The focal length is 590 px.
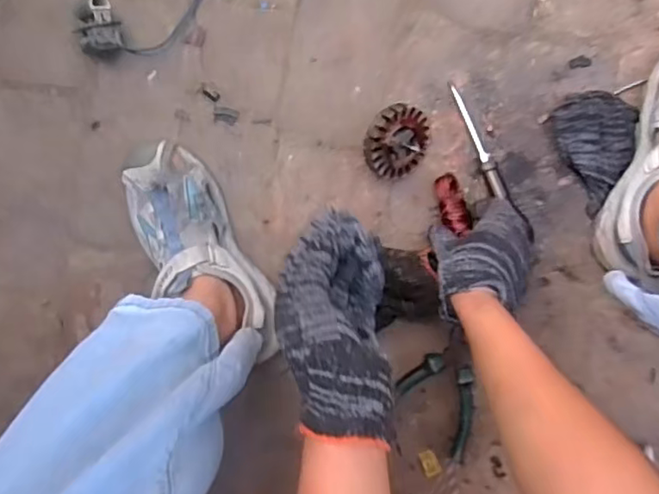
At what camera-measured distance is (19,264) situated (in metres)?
0.715

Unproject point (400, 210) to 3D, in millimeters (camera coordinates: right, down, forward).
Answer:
(79, -42, 652)

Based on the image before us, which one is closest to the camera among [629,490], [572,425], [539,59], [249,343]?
[629,490]

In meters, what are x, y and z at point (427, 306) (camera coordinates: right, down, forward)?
(0.103, 0.060, 0.622)

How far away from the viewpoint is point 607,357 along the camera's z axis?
65.3cm

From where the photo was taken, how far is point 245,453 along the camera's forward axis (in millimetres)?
749

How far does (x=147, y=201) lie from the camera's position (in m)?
0.637

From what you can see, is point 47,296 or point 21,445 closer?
point 21,445

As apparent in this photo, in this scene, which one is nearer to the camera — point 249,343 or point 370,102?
point 249,343

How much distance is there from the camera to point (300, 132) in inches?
26.13

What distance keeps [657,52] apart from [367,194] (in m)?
0.343

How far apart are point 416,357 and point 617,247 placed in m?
0.239

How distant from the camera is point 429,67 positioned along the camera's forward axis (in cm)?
63.6

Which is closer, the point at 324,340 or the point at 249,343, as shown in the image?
the point at 324,340

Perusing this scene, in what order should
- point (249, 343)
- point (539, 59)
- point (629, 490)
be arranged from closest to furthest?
1. point (629, 490)
2. point (249, 343)
3. point (539, 59)

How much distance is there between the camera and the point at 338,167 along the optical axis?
0.660 metres

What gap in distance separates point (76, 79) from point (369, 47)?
1.125 ft

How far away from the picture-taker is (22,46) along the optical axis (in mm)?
679

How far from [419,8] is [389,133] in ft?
0.517

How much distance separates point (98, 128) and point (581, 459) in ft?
1.937

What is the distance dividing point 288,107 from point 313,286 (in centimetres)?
31.3

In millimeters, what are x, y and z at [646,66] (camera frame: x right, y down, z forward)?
(340, -194, 619)

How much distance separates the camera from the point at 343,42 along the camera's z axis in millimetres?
646
